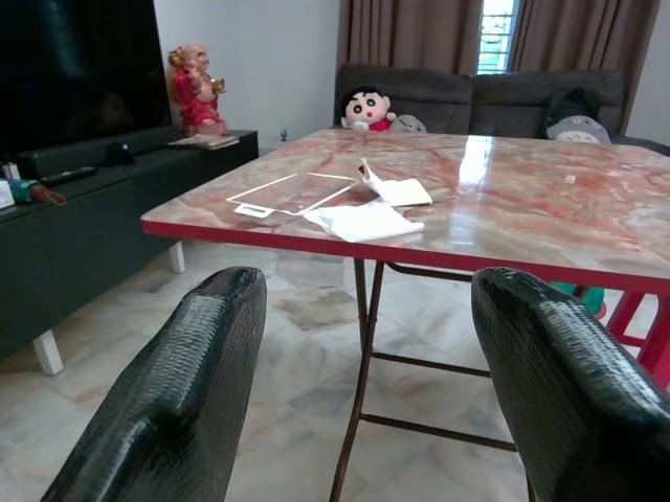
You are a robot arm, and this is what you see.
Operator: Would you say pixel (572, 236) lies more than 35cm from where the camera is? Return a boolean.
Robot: true
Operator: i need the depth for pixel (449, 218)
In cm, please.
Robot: approx. 54.1cm
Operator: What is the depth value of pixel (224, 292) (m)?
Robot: approx. 0.076m
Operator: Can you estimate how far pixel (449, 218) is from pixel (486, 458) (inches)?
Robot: approx. 31.2in
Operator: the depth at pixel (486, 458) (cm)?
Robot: approx. 105.0cm
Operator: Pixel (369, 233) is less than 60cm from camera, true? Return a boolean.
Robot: true
